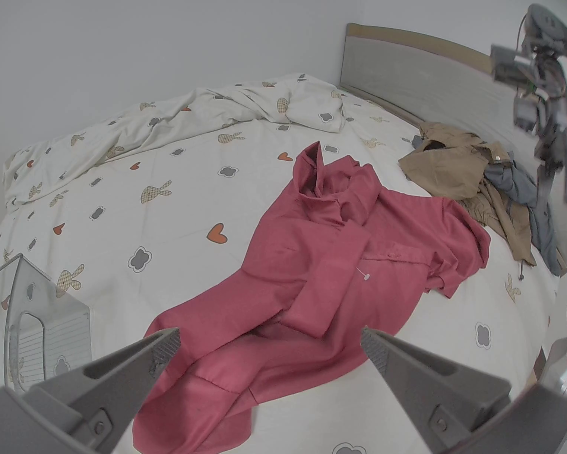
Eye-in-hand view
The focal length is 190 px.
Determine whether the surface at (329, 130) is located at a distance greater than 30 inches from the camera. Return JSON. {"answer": false}
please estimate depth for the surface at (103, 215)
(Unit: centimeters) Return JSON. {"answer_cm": 33.9}
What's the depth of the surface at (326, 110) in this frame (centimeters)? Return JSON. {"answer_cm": 57.7}
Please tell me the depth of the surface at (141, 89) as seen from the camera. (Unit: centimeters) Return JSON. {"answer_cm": 65.1}
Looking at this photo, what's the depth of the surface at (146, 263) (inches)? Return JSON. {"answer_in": 10.7}
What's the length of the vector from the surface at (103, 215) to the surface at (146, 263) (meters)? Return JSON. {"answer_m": 0.220}
